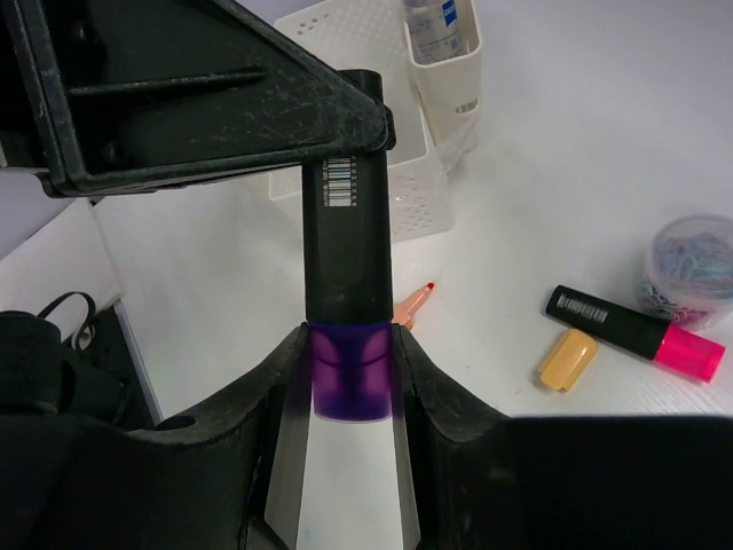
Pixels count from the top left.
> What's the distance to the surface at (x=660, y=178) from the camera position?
33.8 centimeters
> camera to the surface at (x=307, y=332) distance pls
13.8 centimeters
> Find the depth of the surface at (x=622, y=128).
36.3 centimeters
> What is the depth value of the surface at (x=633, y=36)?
39.4 centimeters
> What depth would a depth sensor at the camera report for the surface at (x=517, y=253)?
35.3 centimeters
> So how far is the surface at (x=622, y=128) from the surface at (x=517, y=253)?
13.6 centimeters
